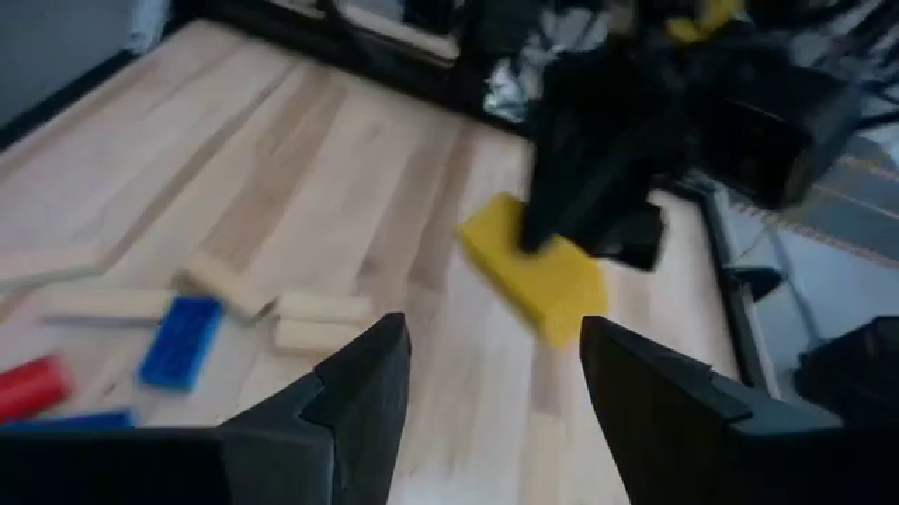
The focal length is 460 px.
<question>From this vantage point, how far off is the blue block at <179, 349>? A rough figure will do.</question>
<answer>approx. 312 mm</answer>
<question>What would a ruler say the blue block at <179, 349> is, lengthwise? A rough figure will do.</question>
<answer>approx. 66 mm</answer>
<question>Width across the blue block at <179, 349>, please. A rough figure will do.</question>
<answer>approx. 35 mm</answer>
